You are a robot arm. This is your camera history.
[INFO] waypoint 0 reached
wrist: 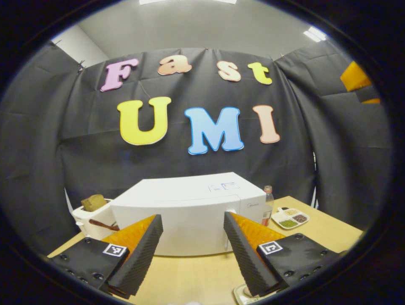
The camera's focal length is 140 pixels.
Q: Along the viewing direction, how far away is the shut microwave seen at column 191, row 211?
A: 31.1cm
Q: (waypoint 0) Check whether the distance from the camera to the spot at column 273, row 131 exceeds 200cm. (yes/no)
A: No
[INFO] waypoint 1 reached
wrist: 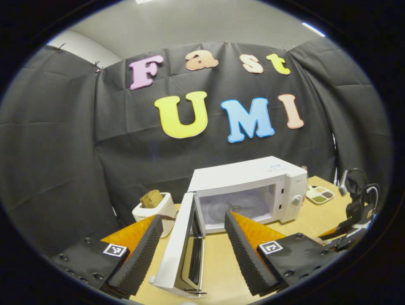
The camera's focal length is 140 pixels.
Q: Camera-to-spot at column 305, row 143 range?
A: 85.3cm
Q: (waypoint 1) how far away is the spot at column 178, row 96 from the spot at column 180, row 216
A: 82.0cm
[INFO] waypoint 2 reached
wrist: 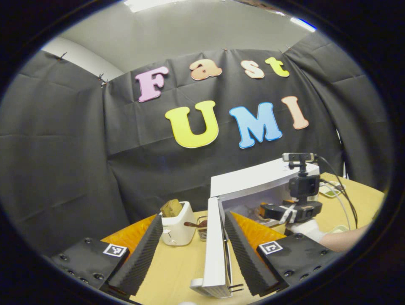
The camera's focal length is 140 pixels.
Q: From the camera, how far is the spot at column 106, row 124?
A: 80.9cm
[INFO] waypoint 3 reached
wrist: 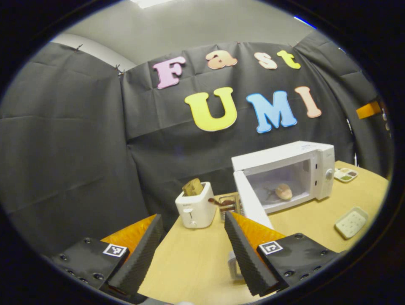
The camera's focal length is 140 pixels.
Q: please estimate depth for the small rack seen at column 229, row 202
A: 52.1cm
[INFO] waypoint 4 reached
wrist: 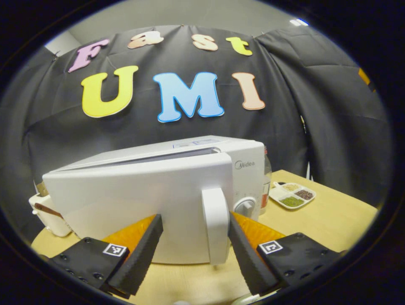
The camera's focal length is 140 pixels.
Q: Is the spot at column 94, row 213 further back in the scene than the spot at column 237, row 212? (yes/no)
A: No
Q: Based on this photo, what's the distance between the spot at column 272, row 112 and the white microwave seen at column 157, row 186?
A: 92.0cm
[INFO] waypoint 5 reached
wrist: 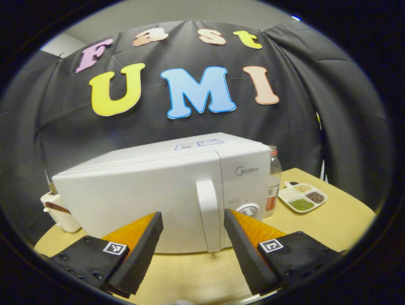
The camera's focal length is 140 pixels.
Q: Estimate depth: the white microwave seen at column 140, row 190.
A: 16.1cm
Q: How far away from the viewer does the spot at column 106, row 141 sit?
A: 53.8cm
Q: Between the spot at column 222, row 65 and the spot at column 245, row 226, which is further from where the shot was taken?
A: The spot at column 222, row 65
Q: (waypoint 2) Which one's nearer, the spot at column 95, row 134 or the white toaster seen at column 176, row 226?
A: The white toaster seen at column 176, row 226
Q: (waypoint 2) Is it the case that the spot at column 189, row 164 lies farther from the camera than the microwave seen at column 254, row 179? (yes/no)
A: Yes
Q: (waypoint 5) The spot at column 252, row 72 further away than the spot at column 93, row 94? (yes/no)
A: Yes
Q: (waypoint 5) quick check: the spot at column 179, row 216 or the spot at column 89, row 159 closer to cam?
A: The spot at column 179, row 216
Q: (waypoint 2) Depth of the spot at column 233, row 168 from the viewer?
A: 85.6cm
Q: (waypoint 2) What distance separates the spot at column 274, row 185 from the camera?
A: 41.7cm
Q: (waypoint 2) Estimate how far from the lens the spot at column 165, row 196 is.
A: 81.2cm
